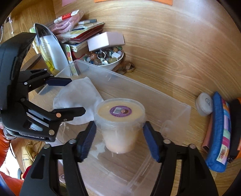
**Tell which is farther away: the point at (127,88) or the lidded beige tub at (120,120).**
I think the point at (127,88).

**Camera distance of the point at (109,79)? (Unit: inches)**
I'd estimate 7 in.

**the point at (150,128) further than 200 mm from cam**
no

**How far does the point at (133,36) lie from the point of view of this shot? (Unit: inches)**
Around 8 in.

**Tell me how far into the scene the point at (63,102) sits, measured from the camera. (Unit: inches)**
Roughly 6 in from the viewpoint.

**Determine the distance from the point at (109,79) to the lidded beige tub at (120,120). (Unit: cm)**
11 cm

